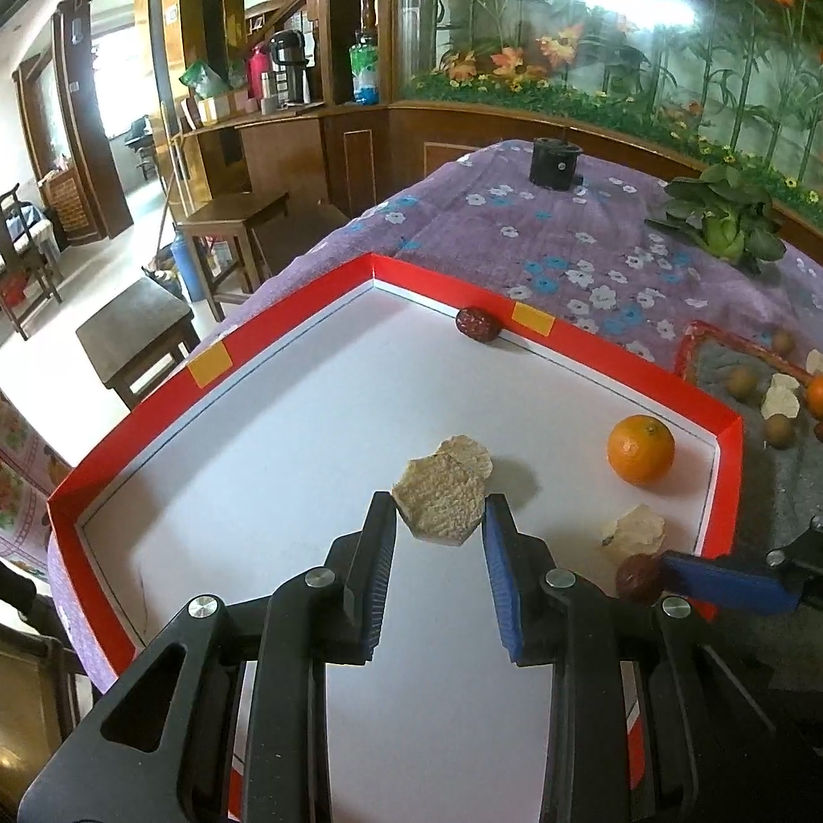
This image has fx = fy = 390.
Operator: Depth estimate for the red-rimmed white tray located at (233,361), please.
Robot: 20.4 centimeters
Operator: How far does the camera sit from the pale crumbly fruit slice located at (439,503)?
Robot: 11.4 centimeters
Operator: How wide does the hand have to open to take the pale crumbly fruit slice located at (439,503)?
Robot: 2.7 centimeters
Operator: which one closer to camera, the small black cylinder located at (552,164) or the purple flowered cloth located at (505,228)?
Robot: the purple flowered cloth
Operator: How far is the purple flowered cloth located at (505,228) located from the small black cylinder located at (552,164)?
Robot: 17.3 centimeters
